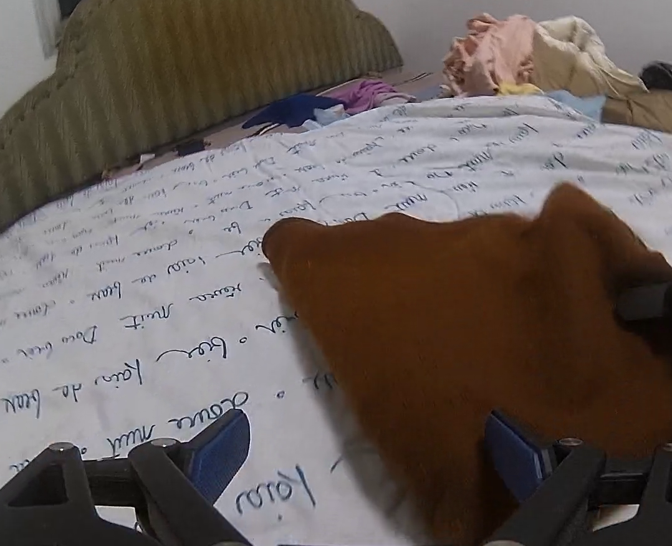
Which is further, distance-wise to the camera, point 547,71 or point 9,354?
point 547,71

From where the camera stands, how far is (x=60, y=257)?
18.98 inches

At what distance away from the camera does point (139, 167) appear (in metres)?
1.13

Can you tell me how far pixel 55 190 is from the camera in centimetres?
108.1

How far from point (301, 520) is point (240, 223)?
0.35m

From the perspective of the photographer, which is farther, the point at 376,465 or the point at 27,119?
the point at 27,119

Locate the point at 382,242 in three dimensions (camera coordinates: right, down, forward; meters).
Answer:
(0.032, -0.021, 0.319)

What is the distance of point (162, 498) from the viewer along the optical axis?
73 mm

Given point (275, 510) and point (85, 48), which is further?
point (85, 48)

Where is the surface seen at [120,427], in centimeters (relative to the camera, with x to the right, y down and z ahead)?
(-13.0, 8.9, 24.5)

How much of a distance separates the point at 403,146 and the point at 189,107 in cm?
102.5

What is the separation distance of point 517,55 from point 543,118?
521 millimetres

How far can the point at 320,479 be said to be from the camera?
194 mm

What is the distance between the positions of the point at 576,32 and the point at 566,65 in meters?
0.13

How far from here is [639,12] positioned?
1.54m

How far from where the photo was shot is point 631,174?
411mm

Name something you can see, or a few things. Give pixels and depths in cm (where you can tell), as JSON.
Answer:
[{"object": "olive padded headboard", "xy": [172, 70], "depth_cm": 130.5}, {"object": "small brown knit garment", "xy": [472, 326]}]

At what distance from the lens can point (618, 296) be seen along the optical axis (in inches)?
8.18
